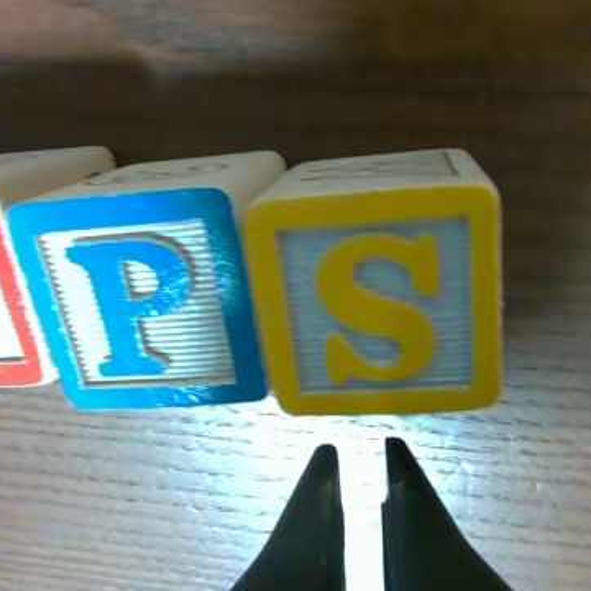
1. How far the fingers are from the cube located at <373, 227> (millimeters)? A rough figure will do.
54
